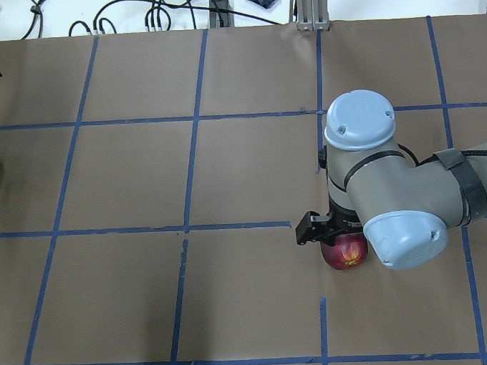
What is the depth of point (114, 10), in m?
1.236
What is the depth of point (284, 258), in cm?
86.3
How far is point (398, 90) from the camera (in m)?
0.992
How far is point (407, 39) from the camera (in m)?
1.043
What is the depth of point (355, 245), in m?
0.793
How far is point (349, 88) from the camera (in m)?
1.000
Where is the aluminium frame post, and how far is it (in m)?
(309, 1), 0.999 m
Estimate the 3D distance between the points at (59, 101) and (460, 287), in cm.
87.4
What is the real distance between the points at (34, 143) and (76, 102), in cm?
12.0
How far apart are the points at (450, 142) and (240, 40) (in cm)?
49.9
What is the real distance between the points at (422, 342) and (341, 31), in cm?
66.8
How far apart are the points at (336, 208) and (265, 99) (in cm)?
42.1
